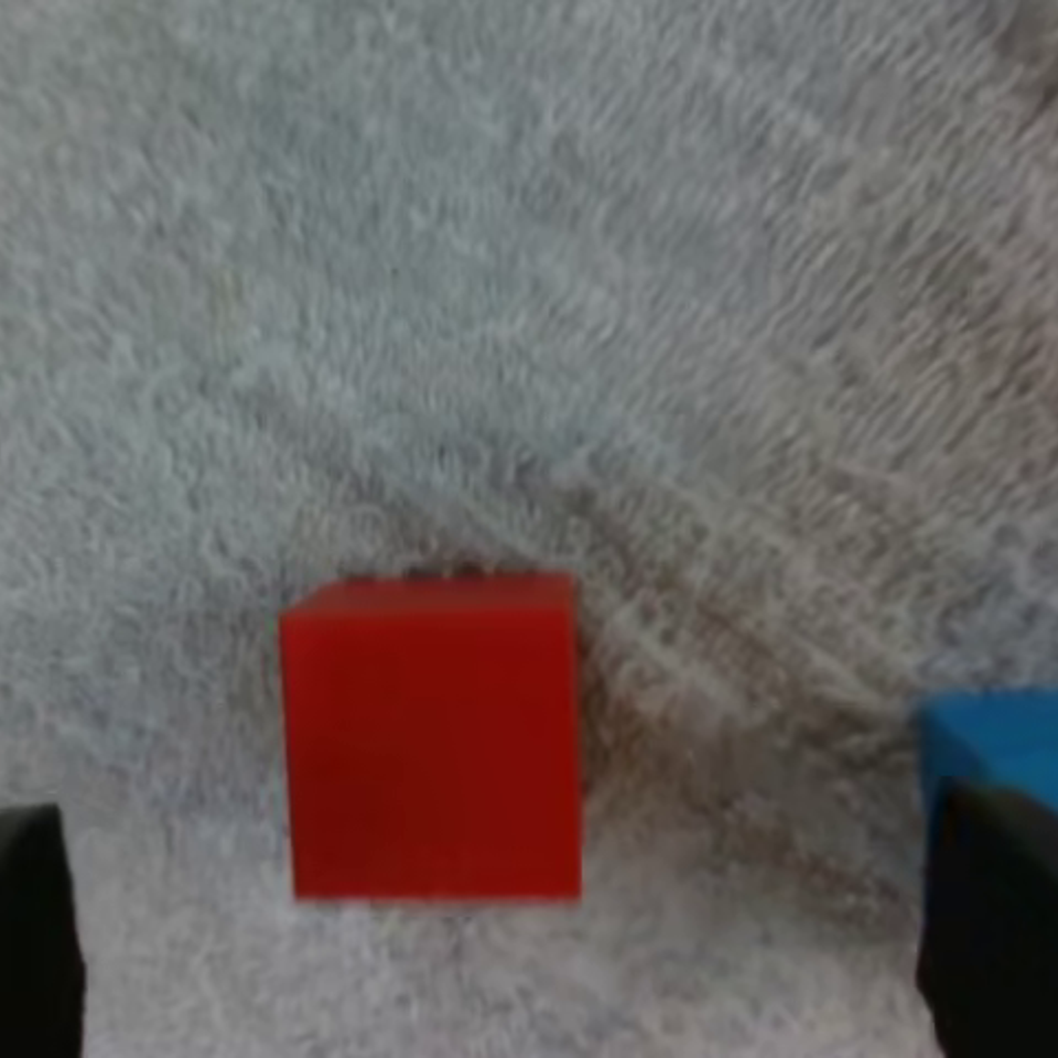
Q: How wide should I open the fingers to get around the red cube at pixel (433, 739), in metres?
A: 0.038
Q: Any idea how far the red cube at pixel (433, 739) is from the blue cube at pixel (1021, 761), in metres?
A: 0.078
